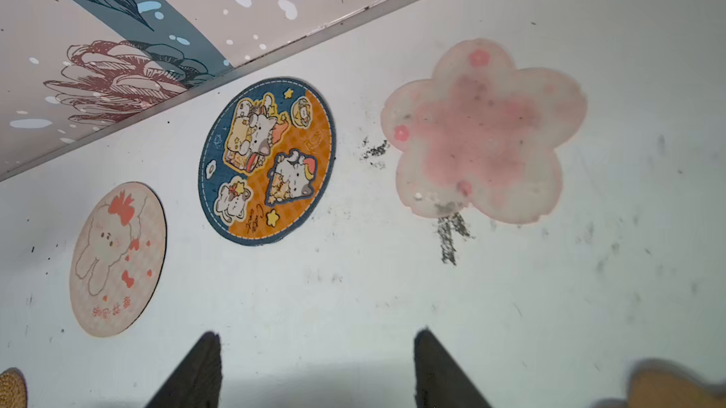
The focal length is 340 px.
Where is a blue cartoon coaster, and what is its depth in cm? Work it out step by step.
Location: (270, 144)
Endpoints: (232, 240), (301, 81)
Size in pixels = sqrt((301 - 232)^2 + (240 - 81)^2) = 173 px
Actual size ≈ 18.0 cm
Distance = focal length * actual size / size in pixels = 340 * 18.0 / 173 = 35.4 cm
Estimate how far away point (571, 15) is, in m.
0.279
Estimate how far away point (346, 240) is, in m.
0.307
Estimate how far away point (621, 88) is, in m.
0.247
